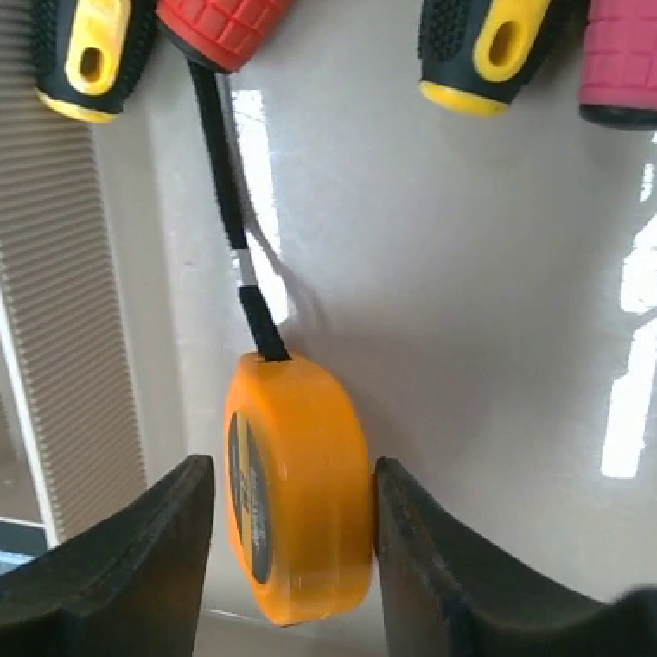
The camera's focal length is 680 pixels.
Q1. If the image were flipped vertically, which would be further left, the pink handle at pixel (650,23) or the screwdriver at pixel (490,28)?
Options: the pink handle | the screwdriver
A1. the screwdriver

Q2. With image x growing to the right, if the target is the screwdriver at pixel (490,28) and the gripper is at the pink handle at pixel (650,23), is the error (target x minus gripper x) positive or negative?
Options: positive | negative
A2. negative

